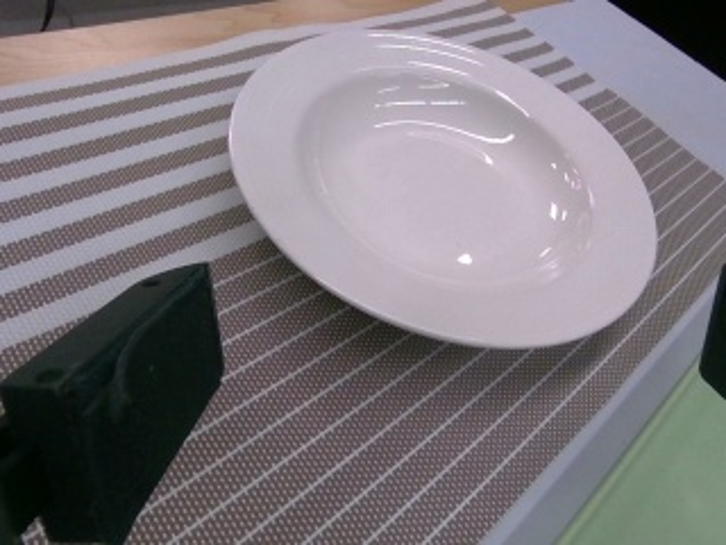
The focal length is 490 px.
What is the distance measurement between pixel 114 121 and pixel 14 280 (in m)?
0.098

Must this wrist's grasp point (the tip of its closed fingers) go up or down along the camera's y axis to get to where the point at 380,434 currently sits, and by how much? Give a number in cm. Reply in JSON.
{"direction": "down", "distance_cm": 5.4}

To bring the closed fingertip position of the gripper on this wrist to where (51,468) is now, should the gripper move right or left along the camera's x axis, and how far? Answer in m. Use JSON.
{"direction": "left", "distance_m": 0.056}

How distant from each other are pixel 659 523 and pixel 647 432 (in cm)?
3.3

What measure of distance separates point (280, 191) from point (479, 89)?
155 mm

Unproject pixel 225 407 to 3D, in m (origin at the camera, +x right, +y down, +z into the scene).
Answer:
(-0.049, 0.048, 0.180)

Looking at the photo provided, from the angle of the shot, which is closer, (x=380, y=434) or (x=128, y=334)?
(x=128, y=334)

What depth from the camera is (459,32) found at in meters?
0.382

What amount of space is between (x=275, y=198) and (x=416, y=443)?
10.9 centimetres

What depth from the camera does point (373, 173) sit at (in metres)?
0.256

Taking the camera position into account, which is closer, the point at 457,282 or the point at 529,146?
the point at 457,282

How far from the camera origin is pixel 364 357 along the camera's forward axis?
0.661ft

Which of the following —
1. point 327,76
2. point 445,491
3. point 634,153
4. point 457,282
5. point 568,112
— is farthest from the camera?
point 634,153

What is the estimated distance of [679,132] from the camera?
0.360 metres

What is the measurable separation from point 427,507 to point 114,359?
0.140 metres

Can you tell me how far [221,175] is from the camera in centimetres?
24.6

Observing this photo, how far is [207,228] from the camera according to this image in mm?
226

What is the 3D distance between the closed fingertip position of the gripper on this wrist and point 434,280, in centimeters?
9.6

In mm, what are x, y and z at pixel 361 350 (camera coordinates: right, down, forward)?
(0, 32, 203)

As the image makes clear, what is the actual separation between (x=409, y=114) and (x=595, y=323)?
0.525ft

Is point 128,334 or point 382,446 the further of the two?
point 382,446

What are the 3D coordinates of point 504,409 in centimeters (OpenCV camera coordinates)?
(5.9, 5.7, 19.9)

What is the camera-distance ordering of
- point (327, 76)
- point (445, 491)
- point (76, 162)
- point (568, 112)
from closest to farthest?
point (445, 491), point (76, 162), point (327, 76), point (568, 112)

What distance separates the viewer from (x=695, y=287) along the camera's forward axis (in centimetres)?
26.1

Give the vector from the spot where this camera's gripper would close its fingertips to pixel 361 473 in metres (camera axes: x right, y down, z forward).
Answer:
(-0.021, 0.065, 0.064)

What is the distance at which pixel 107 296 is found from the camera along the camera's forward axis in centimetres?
19.8

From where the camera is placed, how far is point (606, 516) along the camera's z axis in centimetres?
17.6
